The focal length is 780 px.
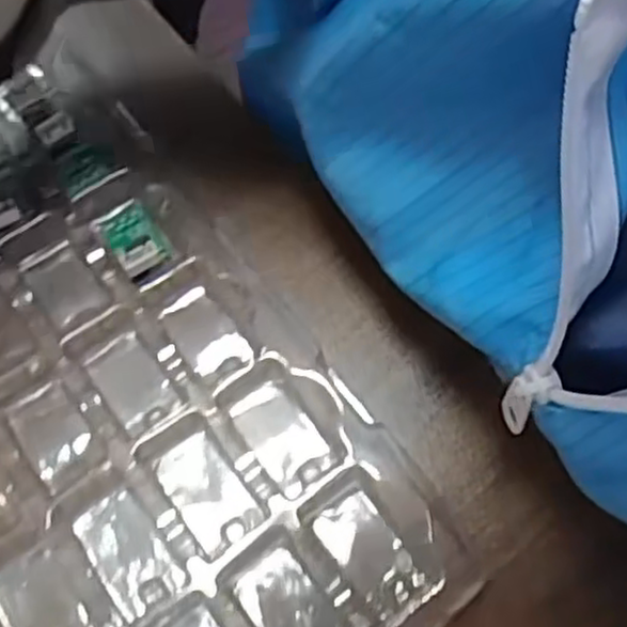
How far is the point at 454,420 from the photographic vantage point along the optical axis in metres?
0.266

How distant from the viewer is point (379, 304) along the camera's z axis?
0.923ft

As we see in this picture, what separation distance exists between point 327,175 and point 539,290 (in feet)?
0.268

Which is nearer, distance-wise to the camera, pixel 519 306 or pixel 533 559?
pixel 519 306

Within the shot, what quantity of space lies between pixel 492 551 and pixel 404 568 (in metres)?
0.030

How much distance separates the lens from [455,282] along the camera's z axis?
0.228 m

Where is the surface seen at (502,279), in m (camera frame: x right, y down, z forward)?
(0.052, -0.009, 0.215)

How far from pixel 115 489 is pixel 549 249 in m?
0.153

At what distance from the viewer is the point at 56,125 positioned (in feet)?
0.970

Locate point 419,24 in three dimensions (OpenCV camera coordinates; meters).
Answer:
(0.026, -0.071, 0.188)

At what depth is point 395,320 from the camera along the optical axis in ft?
0.916

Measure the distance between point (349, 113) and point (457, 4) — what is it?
5.8 cm

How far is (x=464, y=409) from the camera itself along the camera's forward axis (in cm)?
26.8

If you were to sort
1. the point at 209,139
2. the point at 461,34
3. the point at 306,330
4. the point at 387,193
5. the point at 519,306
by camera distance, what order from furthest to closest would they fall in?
the point at 209,139 → the point at 306,330 → the point at 387,193 → the point at 519,306 → the point at 461,34

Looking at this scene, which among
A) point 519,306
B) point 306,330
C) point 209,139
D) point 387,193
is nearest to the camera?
point 519,306

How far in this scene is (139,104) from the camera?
314mm

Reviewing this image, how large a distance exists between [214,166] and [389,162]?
9.4 centimetres

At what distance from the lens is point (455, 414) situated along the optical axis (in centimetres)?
26.6

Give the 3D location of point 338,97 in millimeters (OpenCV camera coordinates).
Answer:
(7, -63, 227)

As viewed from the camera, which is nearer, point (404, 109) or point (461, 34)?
point (461, 34)

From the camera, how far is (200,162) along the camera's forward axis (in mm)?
303

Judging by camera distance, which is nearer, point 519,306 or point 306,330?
point 519,306
